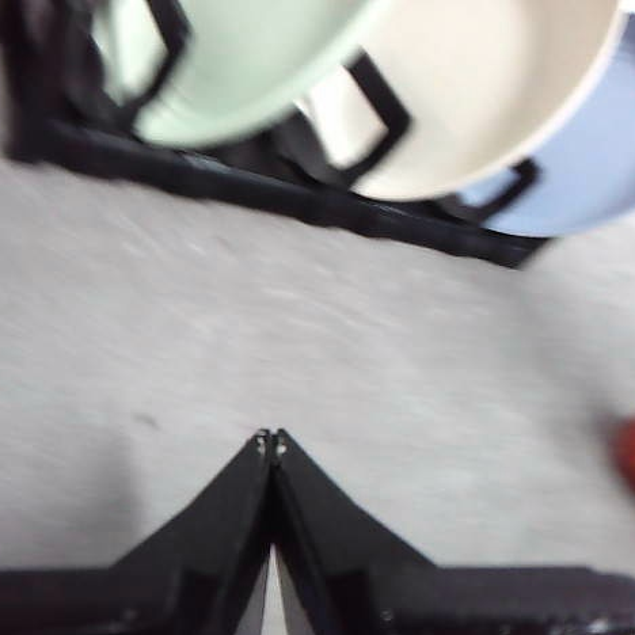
how far do I still have to push forward to be even with the rack @ (274, 190)
Roughly is fine.

I'd say 0.23 meters.

hand lined up w/ the rack @ (274, 190) to within 0.05 meters?

yes

